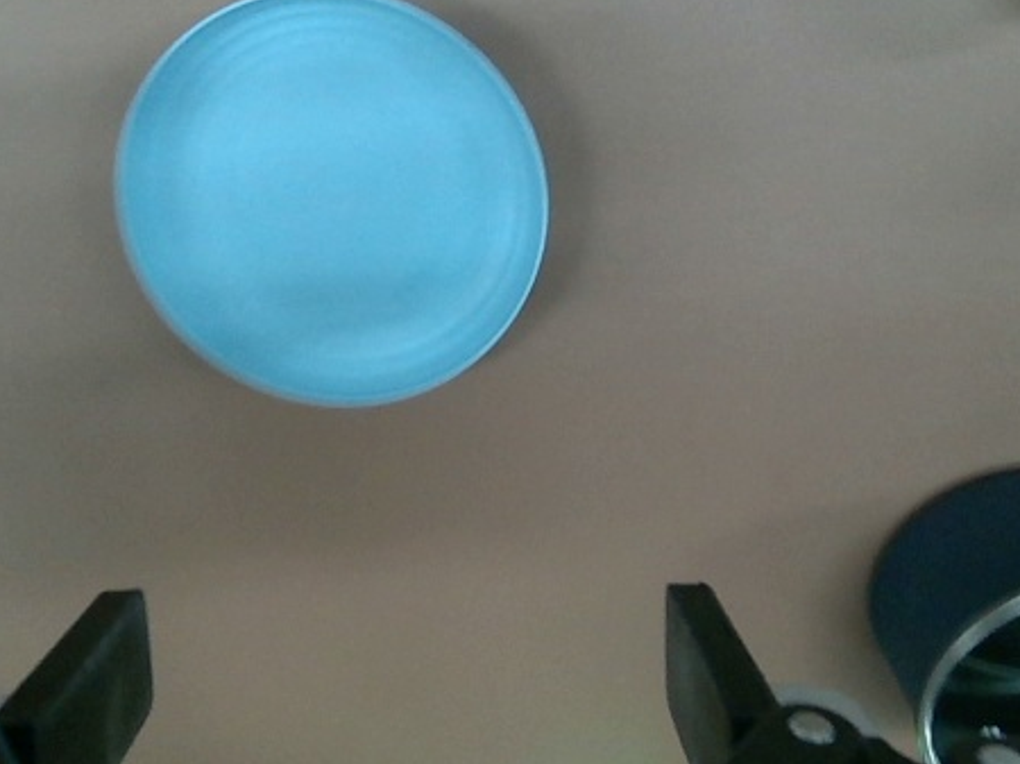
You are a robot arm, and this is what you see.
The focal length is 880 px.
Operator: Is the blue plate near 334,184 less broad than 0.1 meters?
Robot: no
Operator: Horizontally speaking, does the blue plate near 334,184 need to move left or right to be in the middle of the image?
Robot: right
